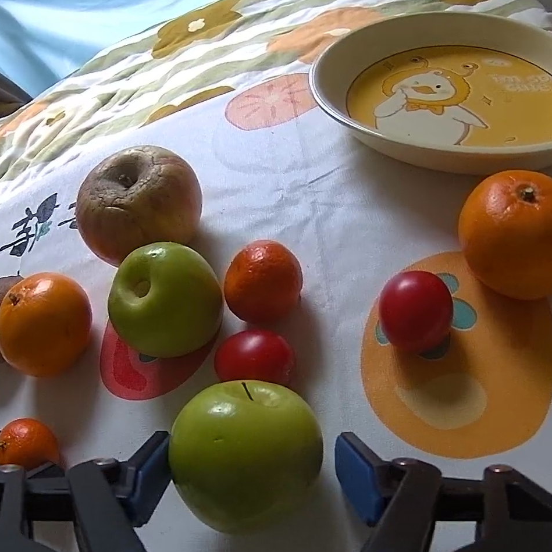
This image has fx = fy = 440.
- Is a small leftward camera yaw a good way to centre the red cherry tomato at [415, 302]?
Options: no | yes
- no
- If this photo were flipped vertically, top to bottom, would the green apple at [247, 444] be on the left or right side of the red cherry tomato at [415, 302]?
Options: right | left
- left
